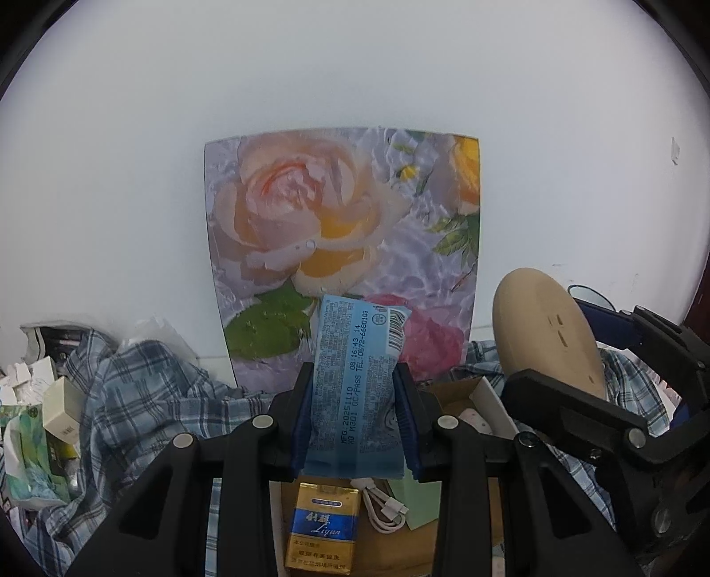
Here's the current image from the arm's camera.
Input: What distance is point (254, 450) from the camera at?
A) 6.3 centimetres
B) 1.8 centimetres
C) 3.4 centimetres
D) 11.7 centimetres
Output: A)
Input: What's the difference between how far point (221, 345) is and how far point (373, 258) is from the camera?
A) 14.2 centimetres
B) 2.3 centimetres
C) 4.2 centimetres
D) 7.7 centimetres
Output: D)
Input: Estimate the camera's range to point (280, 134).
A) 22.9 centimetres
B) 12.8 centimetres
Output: A)
